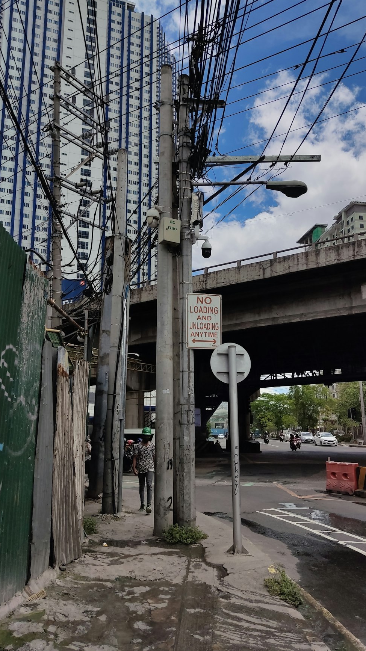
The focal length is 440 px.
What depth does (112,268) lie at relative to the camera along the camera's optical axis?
10.2m

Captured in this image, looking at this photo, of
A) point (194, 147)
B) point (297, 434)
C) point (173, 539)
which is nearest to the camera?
point (173, 539)

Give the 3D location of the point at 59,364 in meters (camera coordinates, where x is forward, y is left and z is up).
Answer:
(5.24, 1.46, -0.46)

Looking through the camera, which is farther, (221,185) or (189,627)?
(221,185)

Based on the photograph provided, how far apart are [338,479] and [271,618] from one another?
31.8 feet

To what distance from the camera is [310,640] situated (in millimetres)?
3701

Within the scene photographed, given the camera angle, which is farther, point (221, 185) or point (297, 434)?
point (297, 434)

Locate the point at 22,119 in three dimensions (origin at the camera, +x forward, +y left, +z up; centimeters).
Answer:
(941, 341, 438)

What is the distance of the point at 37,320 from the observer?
4.60 m

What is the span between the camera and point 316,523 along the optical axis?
896 cm

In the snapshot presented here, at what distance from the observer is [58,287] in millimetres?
12849

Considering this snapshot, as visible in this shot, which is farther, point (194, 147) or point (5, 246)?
point (194, 147)

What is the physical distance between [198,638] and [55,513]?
204 centimetres

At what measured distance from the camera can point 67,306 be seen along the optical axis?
2672cm

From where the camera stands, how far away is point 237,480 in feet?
20.2

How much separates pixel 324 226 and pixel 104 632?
55053 millimetres

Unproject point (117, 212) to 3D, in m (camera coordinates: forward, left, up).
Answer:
(9.54, 1.41, 2.42)

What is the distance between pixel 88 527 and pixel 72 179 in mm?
76983

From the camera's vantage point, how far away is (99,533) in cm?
731

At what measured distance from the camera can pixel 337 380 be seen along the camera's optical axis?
137 feet

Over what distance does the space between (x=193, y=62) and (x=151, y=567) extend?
25.7ft

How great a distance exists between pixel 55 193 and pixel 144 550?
10.8 metres

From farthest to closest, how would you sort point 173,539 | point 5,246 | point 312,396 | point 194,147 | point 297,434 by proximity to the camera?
point 312,396, point 297,434, point 194,147, point 173,539, point 5,246
